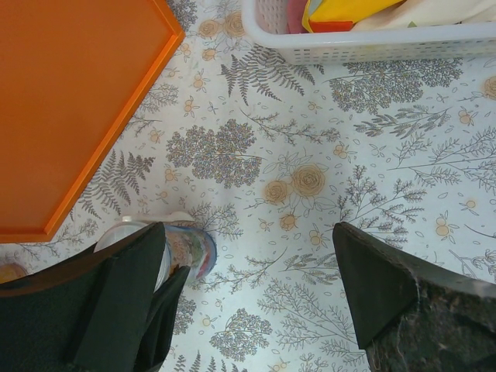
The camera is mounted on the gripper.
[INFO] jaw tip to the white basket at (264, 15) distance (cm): 26.9
